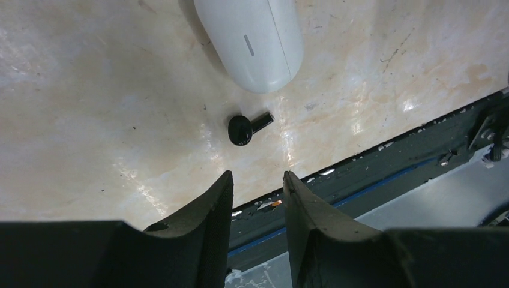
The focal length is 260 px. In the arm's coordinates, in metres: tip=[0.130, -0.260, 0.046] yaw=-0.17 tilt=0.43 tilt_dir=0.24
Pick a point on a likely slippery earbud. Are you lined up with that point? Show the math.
Likely slippery earbud: pixel (242, 128)
Where the gripper would land: (237, 140)
Gap right in the picture ~ 0.000 m
Gap up in the picture ~ 0.015 m
Picture right, in the arm's axes = (cos(yaw), sin(yaw)) = (cos(-0.17), sin(-0.17)) = (0.986, -0.169)
Picture up, in the arm's axes = (-sin(yaw), cos(yaw)) = (0.169, 0.986)
Move = gap right * picture right + gap up * picture up = 0.000 * (0.986, -0.169) + 0.015 * (0.169, 0.986) = (0.003, 0.015) m
New position = tip + move = (0.130, -0.260) + (0.003, 0.015) = (0.133, -0.245) m
Distance to move = sqrt(0.003**2 + 0.015**2) = 0.015 m
Lined up (within 0.02 m)? 0.015 < 0.02, so yes
